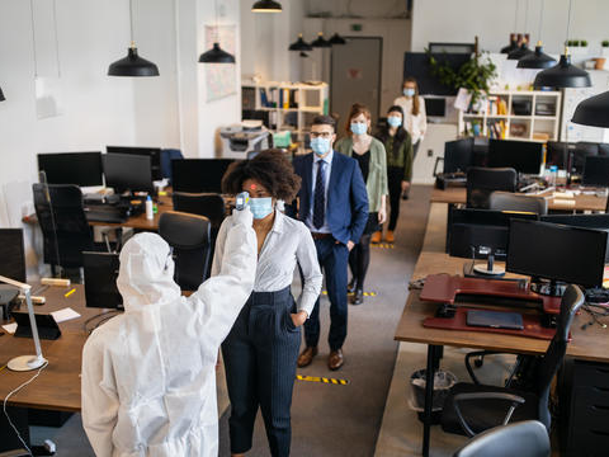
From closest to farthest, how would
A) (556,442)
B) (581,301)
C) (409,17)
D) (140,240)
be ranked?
1. (140,240)
2. (581,301)
3. (556,442)
4. (409,17)

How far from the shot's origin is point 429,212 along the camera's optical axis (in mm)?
10401

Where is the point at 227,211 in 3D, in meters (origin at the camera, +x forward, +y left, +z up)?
(6.36, 0.72, 0.16)

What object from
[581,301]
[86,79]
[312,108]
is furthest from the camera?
[312,108]

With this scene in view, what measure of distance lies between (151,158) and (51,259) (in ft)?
5.24

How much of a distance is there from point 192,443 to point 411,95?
8568 mm

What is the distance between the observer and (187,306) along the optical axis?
101 inches

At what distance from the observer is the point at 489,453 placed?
2.43m

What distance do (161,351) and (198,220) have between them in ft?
8.09

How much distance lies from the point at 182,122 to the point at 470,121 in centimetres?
560

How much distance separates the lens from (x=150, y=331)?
2.48 meters

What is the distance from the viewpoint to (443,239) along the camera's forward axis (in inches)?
350

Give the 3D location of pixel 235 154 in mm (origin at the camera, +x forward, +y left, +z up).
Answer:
(9762, 993, 1067)

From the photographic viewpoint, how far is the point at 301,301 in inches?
143

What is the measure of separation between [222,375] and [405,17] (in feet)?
39.3

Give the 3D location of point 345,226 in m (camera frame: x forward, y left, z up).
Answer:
(4.97, -0.30, 0.01)

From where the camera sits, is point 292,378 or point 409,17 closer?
point 292,378

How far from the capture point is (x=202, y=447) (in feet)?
8.94

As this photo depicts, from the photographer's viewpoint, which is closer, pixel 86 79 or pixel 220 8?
pixel 86 79

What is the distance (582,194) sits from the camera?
7.92 meters

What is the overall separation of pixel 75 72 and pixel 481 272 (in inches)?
206

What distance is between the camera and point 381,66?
1527 cm

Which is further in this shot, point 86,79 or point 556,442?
point 86,79
